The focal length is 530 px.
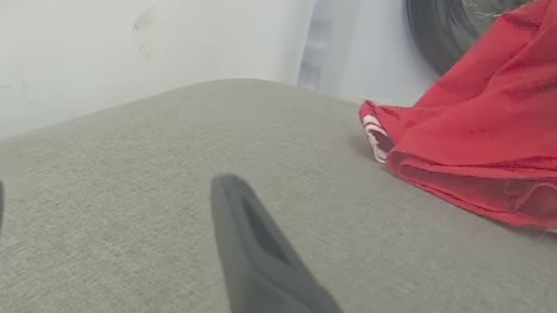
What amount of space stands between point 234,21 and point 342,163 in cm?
60.0

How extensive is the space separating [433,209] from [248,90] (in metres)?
0.248

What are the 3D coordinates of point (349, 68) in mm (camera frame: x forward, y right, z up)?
(1236, 147, 193)

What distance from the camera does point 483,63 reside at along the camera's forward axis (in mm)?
422

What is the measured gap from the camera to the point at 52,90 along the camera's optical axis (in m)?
0.627

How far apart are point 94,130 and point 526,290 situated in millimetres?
300

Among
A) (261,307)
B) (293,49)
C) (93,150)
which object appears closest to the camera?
(261,307)

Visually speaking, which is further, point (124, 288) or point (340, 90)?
point (340, 90)

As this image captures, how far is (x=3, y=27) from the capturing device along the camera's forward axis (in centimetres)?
53.3

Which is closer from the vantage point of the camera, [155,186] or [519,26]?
[155,186]

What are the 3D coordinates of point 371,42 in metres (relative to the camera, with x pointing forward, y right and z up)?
(1.200, 0.188, 0.240)

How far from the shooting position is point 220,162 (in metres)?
0.378

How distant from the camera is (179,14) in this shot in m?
0.802

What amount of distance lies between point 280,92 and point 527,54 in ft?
0.777

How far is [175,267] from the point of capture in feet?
0.835

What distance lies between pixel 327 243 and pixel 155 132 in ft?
0.583

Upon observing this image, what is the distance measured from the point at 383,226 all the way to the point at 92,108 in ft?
1.614

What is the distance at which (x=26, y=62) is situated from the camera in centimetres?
57.6

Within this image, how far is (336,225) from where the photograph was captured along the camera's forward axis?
32.9 cm

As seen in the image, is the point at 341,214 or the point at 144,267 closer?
the point at 144,267

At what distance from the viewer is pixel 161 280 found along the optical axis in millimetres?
243

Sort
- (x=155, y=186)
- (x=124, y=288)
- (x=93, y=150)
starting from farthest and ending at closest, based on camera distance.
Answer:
(x=93, y=150), (x=155, y=186), (x=124, y=288)

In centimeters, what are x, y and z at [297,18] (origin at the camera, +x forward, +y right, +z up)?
(116.8, 3.7, 29.2)
